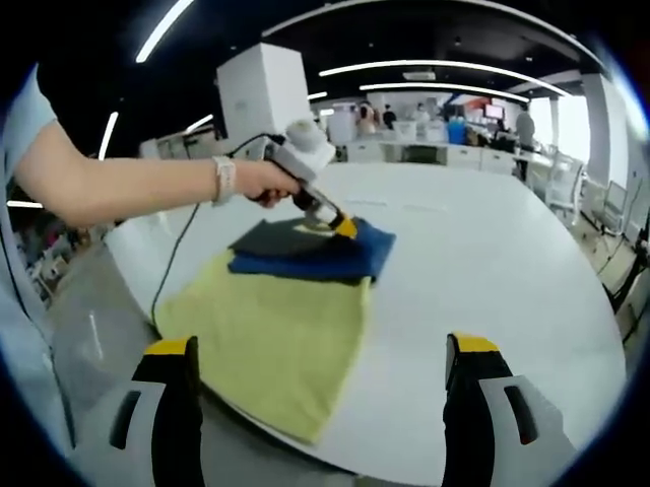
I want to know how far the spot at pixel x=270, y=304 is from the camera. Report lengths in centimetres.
30.9 cm
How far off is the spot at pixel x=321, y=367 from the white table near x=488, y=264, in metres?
0.324 m
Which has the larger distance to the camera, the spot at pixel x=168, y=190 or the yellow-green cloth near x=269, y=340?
The yellow-green cloth near x=269, y=340
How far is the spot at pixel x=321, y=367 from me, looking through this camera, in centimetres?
20.9 cm
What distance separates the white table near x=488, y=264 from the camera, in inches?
11.7 in
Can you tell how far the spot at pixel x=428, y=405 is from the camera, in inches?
5.8 in
